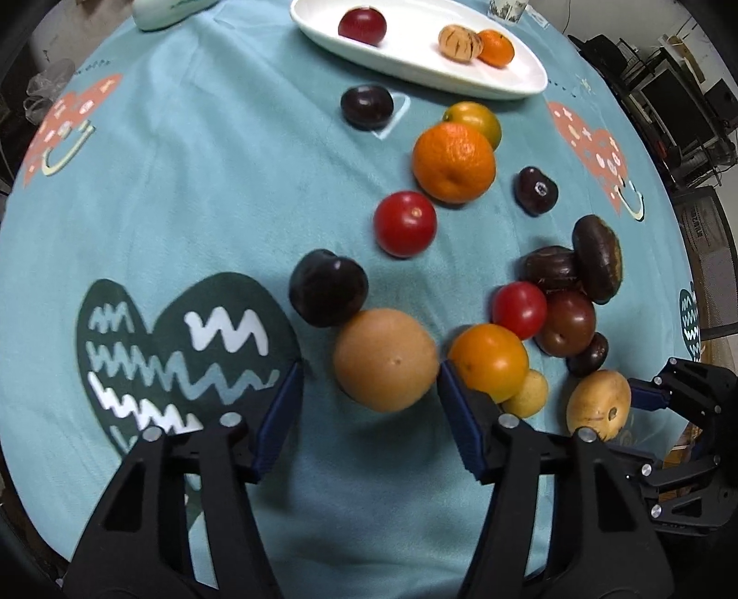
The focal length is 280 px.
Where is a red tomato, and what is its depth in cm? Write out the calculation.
Position in the image: (405, 224)
Endpoints: (405, 190), (405, 258)
Size in the image = 258 - 190 = 68 px
Real size ≈ 3.1 cm
Depth = focal length · real size / size in the image = 280 · 3.1 / 68 = 12.8 cm
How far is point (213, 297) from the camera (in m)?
0.119
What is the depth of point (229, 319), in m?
0.118
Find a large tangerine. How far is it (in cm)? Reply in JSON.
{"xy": [455, 164], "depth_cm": 12.3}
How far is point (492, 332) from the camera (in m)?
0.114
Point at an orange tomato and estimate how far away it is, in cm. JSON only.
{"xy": [488, 362], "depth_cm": 10.8}
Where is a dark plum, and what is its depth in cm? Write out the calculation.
Position in the image: (327, 287)
Endpoints: (290, 276), (363, 304)
Size in the image = √((363 - 290)² + (304 - 276)²) = 78 px
Real size ≈ 3.2 cm
Depth = focal length · real size / size in the image = 280 · 3.2 / 78 = 11.5 cm
